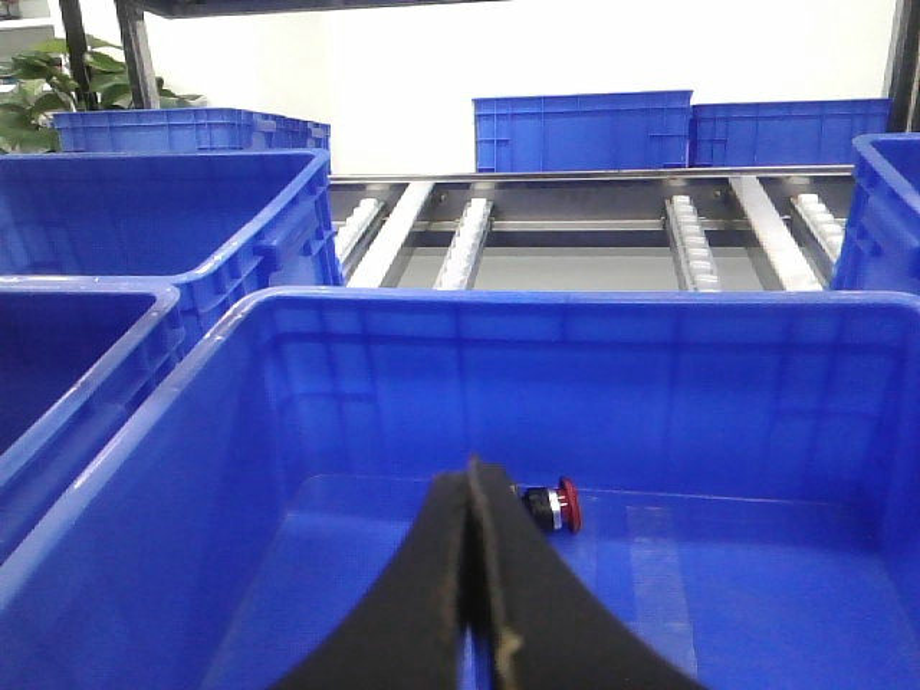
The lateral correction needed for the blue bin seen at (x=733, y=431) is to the right.
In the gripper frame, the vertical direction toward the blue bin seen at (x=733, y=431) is down.
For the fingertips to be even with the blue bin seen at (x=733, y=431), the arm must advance 12.9 inches.
